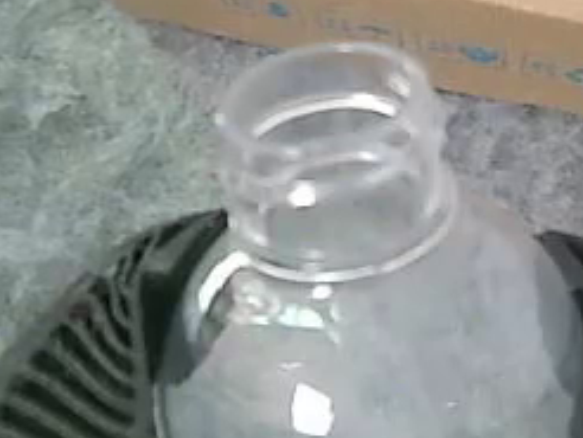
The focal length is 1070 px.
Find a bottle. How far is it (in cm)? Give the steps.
Pixel: (373, 349)
Opposite edges: (167, 344), (579, 344)
Apparent size = 579 − 167 = 412 px
True size ≈ 4.5 cm
Depth = focal length × true size ÷ apparent size = 1070 × 4.5 ÷ 412 = 11.7 cm
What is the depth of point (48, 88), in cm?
26.9
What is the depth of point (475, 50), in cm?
23.4
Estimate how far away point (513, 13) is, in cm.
21.1
